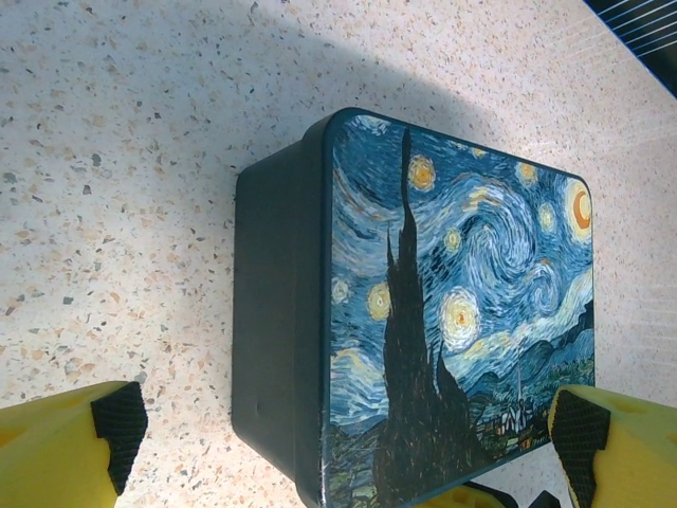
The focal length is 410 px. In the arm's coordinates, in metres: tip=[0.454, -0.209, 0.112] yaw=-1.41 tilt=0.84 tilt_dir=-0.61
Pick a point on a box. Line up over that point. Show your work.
Box: at (413, 320)
Going straight down, the gripper lands at: (200, 352)
Error right in the image ≈ 0.045 m
Error up in the image ≈ 0.016 m
Image right, in the arm's axes = (cos(yaw), sin(yaw)) = (cos(-1.41), sin(-1.41)) = (0.160, -0.987)
Image up, in the arm's axes = (-sin(yaw), cos(yaw)) = (0.987, 0.160)
Move = error right × image right + error up × image up = 0.045 × (0.160, -0.987) + 0.016 × (0.987, 0.160) = (0.023, -0.042) m
Goal = tip + move = (0.454, -0.209) + (0.023, -0.042) = (0.477, -0.251) m
Distance to move = √(0.023² + (-0.042)²) = 0.048 m
Lined up before moving (within 0.02 m)? 0.048 ≥ 0.02, so no
